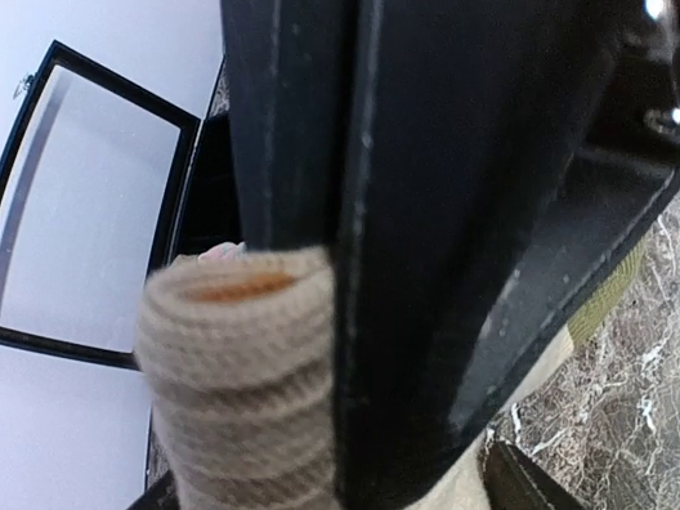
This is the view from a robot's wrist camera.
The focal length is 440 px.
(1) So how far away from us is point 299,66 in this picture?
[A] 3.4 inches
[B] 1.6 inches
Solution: B
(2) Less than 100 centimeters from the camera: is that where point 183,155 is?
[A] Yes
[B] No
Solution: A
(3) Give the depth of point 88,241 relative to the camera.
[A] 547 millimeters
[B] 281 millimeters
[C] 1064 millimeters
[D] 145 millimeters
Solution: A
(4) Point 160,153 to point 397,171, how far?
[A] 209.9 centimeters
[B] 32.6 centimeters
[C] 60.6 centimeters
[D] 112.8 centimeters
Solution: C
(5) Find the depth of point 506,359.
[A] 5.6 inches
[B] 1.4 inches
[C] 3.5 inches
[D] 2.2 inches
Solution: D
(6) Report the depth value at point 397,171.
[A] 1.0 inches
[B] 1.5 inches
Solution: B
